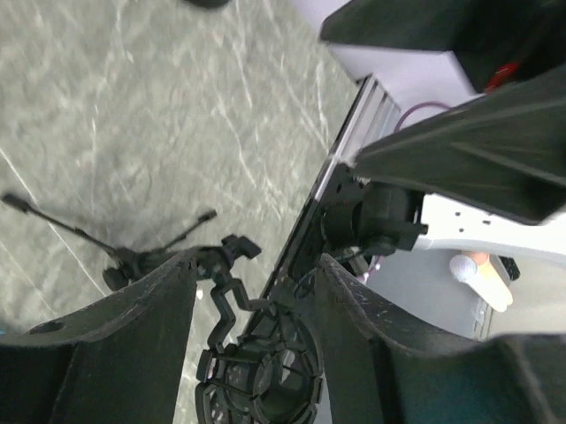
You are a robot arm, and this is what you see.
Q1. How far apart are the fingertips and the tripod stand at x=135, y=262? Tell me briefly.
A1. Estimated at 19.4 cm.

